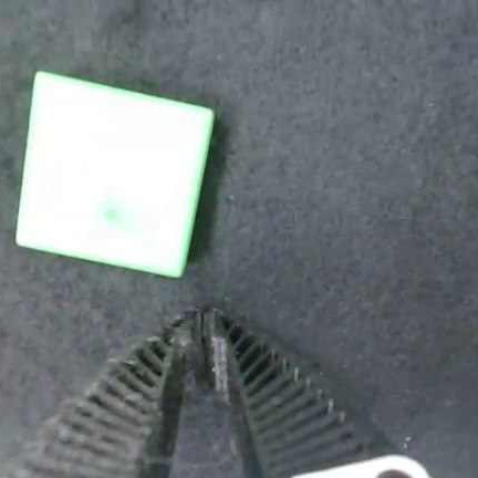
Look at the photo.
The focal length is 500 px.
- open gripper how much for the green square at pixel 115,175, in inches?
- roughly 1.4 in
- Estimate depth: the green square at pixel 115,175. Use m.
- roughly 0.103 m
